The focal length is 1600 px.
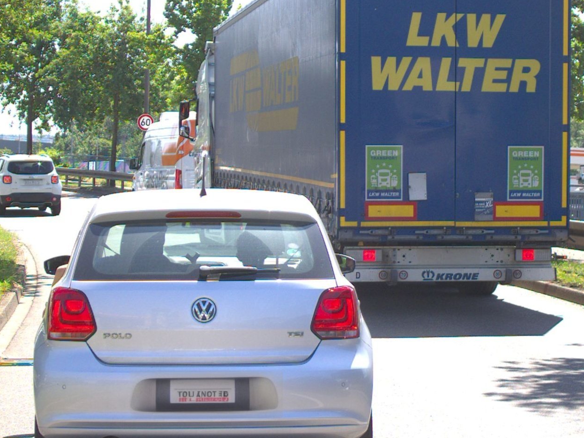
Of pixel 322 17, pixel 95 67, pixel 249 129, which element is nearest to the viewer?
pixel 322 17

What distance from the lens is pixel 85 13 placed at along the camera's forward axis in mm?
74382

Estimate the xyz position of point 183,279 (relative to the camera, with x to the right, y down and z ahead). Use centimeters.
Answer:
(-59, 32, 859)

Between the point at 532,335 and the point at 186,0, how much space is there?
35.3 meters

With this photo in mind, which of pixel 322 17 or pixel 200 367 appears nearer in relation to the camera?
pixel 200 367

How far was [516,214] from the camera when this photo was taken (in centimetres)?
1707

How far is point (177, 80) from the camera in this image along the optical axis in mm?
61804

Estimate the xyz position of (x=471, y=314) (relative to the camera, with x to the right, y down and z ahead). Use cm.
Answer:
(196, 104, 1754)

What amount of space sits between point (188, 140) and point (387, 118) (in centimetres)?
2280

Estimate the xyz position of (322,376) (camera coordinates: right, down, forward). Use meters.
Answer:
(0.14, 0.72, 7.31)

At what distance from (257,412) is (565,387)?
4952 mm

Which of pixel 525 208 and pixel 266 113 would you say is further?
pixel 266 113

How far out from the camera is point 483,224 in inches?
669

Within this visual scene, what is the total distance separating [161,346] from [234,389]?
0.40 m

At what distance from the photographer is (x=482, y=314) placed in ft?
57.5

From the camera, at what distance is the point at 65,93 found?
237ft

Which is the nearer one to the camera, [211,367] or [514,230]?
[211,367]

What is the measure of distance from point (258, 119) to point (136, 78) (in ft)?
115

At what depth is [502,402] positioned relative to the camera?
431 inches

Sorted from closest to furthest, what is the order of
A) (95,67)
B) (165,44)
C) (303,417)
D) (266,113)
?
1. (303,417)
2. (266,113)
3. (165,44)
4. (95,67)

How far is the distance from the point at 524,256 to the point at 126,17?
1821 inches

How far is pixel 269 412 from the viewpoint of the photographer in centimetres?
723

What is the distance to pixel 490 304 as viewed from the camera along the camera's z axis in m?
18.9
